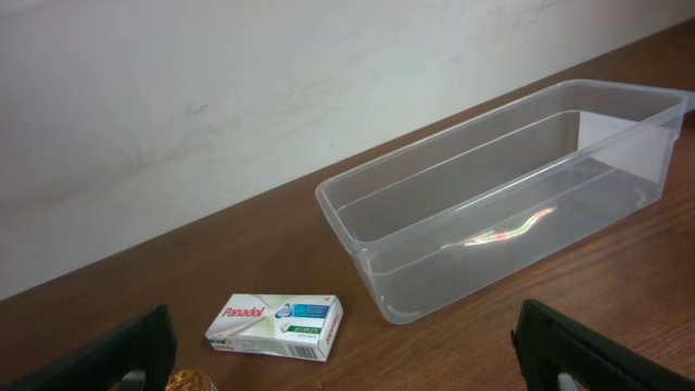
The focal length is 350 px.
Prompt: Say whether the arm needs to shift left or right to align with the container @ [447, 213]. Answer in JSON.
Response: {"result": "right"}

